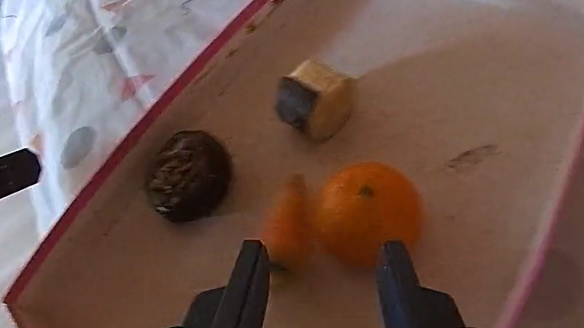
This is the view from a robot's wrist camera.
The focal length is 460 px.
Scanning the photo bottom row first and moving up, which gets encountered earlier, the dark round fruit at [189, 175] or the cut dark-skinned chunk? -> the dark round fruit
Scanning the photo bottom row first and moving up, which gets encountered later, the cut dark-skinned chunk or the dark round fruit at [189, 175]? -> the cut dark-skinned chunk
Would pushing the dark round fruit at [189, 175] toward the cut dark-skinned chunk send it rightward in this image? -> yes
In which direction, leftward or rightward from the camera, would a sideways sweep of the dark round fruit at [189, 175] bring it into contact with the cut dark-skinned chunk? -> rightward
